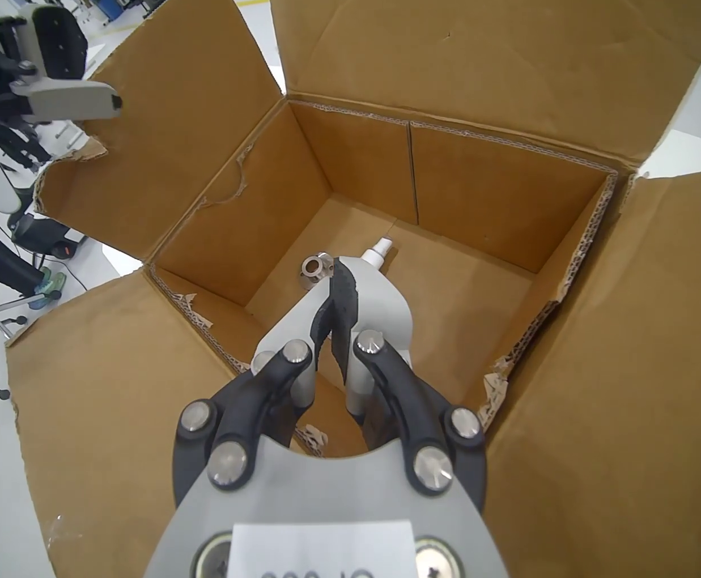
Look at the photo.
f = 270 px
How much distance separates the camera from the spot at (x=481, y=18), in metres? ~0.144 m
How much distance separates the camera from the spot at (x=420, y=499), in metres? ~0.058 m
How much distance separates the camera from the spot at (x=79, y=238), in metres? ~1.648 m
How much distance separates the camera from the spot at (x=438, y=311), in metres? ~0.302 m
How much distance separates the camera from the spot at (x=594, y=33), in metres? ~0.119 m
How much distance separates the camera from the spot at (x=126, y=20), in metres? ~3.533 m
